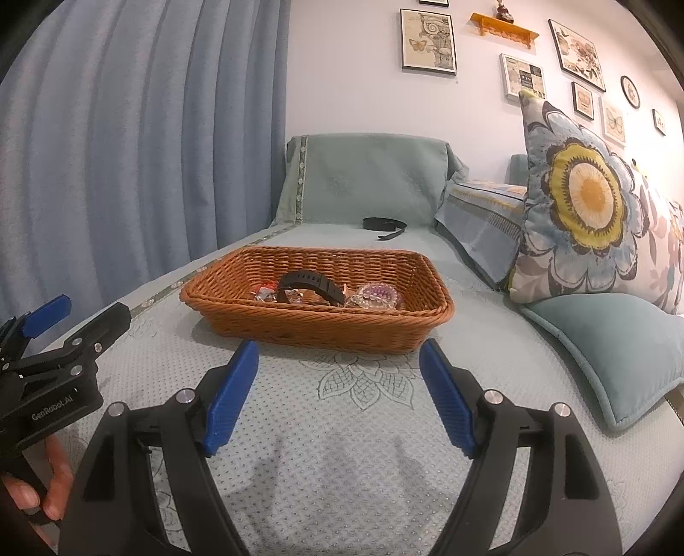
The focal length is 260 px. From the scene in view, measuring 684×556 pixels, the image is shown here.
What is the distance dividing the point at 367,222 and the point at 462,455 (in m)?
0.984

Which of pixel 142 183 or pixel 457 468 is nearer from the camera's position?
pixel 457 468

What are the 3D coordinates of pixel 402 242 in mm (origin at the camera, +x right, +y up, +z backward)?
(190, 108, -788)

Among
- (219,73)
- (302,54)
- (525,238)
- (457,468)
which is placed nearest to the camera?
(457,468)

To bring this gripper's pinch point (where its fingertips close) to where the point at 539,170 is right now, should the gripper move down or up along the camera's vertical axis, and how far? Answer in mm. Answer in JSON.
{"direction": "up", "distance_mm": 208}

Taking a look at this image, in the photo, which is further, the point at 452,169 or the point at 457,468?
the point at 452,169

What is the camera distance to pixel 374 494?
0.397 ft

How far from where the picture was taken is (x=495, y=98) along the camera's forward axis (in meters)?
1.007

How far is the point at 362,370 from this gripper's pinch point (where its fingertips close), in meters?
0.124

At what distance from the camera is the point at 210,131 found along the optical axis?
0.691 m

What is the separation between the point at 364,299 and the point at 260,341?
0.417 feet

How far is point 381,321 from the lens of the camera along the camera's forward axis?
0.703 ft

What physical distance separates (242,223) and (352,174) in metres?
0.534

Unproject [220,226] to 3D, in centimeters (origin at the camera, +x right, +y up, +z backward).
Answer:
(-43.2, 18.2, -86.8)

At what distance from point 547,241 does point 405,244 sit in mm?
473

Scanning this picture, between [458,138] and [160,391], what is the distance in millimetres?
1494

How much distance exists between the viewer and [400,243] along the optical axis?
0.771 meters

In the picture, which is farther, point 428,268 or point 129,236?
point 129,236

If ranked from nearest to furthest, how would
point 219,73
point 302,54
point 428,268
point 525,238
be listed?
point 428,268, point 525,238, point 219,73, point 302,54

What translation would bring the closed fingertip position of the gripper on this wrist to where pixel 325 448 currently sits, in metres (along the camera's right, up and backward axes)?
(-0.012, -0.084, -0.027)

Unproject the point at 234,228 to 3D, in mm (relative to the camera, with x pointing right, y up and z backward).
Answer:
(-399, 186, -926)

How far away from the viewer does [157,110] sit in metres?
0.479

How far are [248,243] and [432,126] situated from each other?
1.081m

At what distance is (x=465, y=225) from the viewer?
74.2 cm

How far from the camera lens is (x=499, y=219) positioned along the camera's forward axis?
51.7 centimetres

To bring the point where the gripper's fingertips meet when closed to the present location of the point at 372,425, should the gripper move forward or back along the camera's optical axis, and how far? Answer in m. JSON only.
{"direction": "forward", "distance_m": 0.048}

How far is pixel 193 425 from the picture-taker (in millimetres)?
60
